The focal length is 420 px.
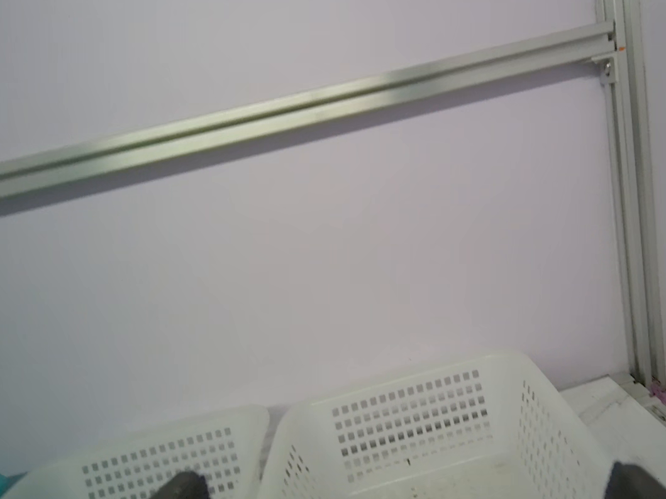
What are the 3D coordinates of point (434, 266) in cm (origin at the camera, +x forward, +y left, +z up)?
(49.4, -12.4, -1.9)

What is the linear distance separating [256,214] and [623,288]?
0.460 meters

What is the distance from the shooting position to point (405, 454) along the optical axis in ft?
1.490

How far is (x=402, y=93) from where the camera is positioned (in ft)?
1.427

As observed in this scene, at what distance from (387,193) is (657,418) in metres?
0.377

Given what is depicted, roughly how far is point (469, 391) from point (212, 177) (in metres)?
0.350

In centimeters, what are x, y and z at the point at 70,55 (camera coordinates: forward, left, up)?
(45.8, 24.7, 17.6)

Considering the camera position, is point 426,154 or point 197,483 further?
point 426,154

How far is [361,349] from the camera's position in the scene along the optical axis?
518mm

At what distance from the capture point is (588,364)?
521mm

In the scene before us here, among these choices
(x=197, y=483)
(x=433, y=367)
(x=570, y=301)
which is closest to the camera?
(x=197, y=483)

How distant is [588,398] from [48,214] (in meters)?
0.631

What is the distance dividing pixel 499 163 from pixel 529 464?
0.300 metres

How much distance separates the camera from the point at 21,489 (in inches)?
19.12

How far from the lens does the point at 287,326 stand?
0.512 metres

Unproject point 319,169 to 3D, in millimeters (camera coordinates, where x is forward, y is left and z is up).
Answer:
(472, 11, 82)

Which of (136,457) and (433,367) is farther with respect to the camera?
(136,457)

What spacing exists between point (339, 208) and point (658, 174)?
36.2 cm

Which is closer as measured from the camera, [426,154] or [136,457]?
[426,154]

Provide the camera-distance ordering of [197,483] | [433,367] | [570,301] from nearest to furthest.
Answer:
[197,483] < [433,367] < [570,301]

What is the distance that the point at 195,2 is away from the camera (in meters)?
0.443

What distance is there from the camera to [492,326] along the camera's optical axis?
1.674 feet

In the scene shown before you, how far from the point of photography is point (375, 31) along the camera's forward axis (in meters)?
0.441
